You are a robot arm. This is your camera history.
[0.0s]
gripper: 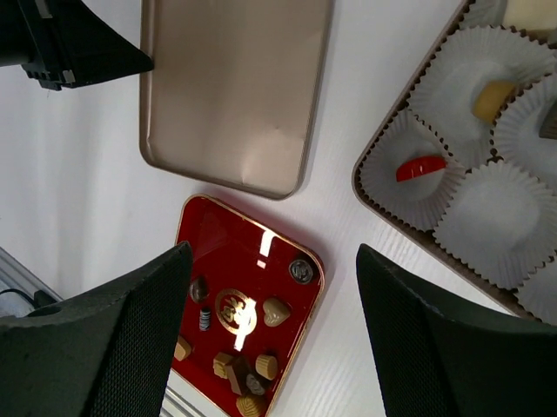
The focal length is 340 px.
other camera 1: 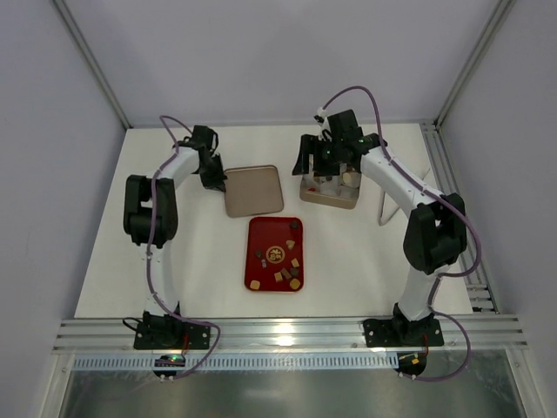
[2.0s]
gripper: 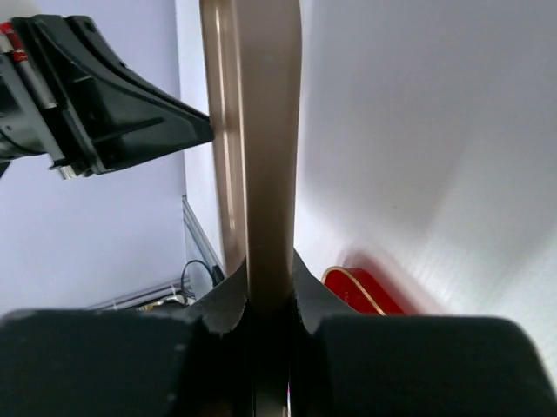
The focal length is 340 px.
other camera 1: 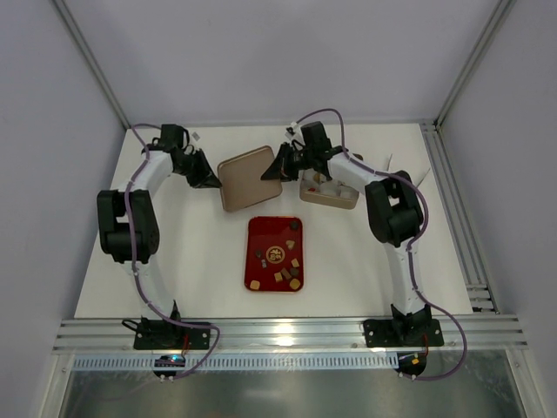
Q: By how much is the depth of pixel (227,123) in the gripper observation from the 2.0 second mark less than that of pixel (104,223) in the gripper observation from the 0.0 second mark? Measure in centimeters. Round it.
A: 23
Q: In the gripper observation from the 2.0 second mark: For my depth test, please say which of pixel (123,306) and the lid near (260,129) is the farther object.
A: pixel (123,306)
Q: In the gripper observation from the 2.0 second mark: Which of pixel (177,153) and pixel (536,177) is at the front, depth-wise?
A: pixel (536,177)
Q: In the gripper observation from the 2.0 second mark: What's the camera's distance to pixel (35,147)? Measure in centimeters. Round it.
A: 23
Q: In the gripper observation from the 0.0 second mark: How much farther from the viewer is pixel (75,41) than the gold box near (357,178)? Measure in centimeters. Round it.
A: 5
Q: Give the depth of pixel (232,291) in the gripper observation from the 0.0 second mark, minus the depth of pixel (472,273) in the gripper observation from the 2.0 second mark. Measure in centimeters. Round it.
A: 19
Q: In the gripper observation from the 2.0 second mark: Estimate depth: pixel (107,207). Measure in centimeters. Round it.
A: 72
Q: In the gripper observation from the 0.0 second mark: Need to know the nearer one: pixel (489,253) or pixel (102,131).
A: pixel (489,253)
